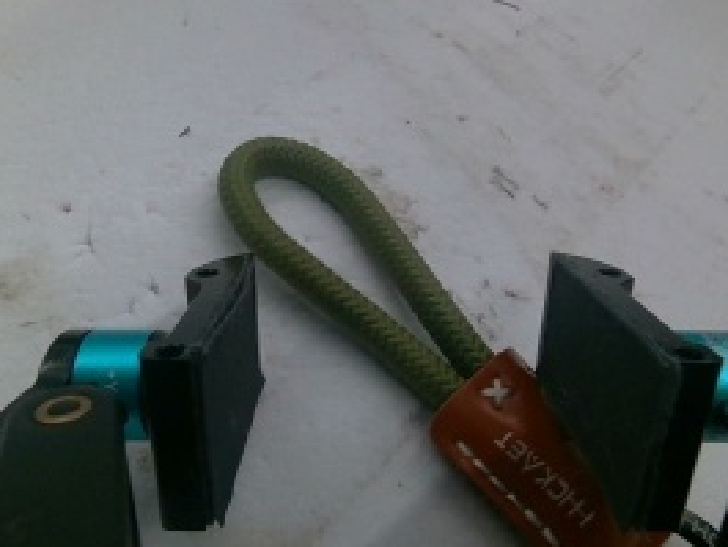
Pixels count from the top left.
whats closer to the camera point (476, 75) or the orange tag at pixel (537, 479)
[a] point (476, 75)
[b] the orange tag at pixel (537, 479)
[b]
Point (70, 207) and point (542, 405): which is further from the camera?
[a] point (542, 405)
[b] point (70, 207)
[b]
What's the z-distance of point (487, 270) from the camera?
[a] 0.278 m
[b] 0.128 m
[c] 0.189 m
[b]
